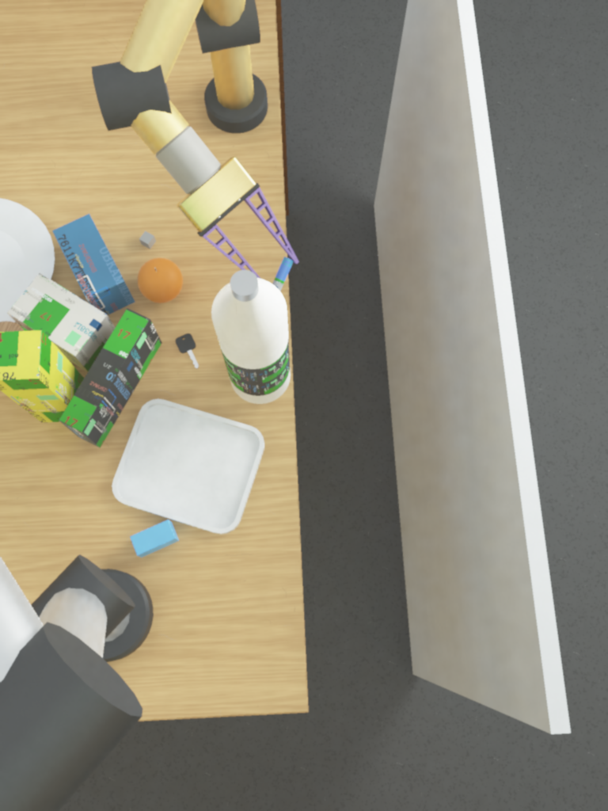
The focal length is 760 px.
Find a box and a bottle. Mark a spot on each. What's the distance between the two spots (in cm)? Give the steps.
Box: at (93, 265), depth: about 108.4 cm
Bottle: at (253, 336), depth: about 87.0 cm
Offset in the image plane: about 26.9 cm
Depth offset = 108.4 - 87.0 = 21.4 cm
Total distance = sqrt(offset in the image plane^2 + depth offset^2) = sqrt(26.9^2 + 21.4^2) = 34.4 cm
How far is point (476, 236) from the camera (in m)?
0.987
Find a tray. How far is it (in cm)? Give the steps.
Position in the image: (189, 466)
Edge pixels: (126, 446), (251, 485)
Size in the image = sqrt((251 - 126)^2 + (485 - 446)^2) = 131 px
Actual size: about 18.6 cm
Depth = focal length * actual size / size in the image = 760 * 18.6 / 131 = 107.9 cm
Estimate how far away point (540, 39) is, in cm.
225.4
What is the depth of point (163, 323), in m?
1.138
